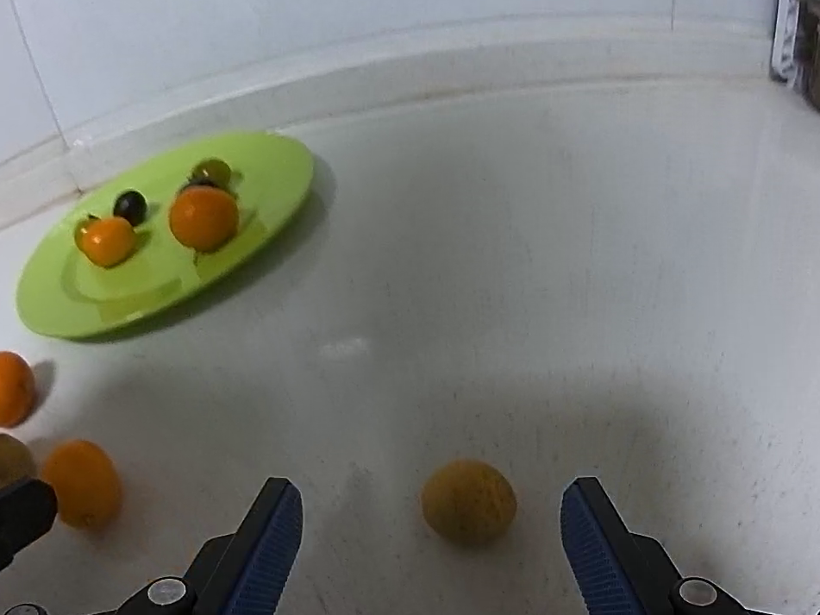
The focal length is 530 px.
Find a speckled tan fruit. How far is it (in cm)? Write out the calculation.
Location: (468, 504)
Opposite edges: (437, 471), (500, 534)
Apparent span = sqrt((500 - 437)^2 + (534 - 471)^2) = 89 px
Real span: about 2.7 cm
Distance = focal length * real span / apparent span = 530 * 2.7 / 89 = 16.1 cm
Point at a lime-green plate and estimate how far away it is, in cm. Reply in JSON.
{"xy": [66, 298], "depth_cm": 26.9}
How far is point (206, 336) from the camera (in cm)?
24.2
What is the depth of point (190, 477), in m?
0.186
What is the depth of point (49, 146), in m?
0.383
